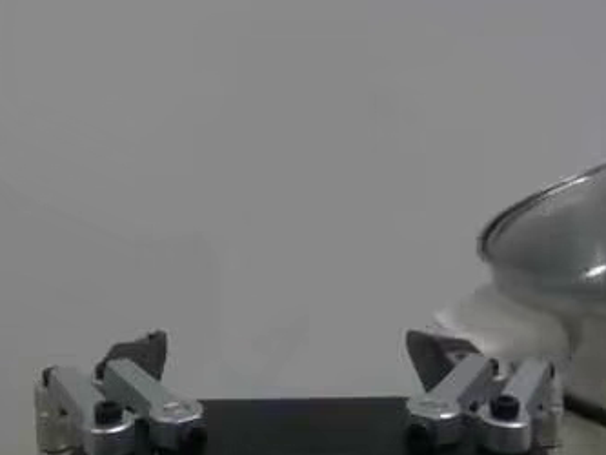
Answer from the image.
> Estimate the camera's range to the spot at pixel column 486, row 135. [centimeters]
63 cm
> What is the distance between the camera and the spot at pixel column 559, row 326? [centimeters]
28 cm
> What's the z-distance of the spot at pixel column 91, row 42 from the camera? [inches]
23 in
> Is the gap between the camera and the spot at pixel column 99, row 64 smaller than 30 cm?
No
